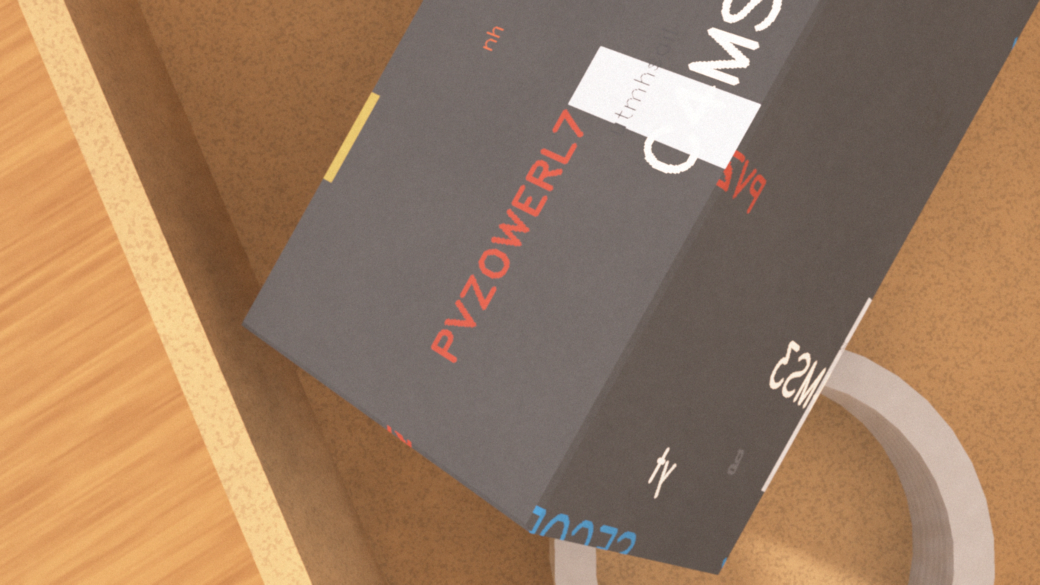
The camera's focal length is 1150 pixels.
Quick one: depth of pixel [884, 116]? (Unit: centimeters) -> 18.9 centimeters
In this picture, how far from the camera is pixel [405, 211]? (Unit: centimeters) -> 18.6 centimeters
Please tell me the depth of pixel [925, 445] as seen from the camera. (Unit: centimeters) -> 24.4 centimeters
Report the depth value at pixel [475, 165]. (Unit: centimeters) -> 18.2 centimeters
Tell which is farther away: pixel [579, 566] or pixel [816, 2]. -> pixel [579, 566]
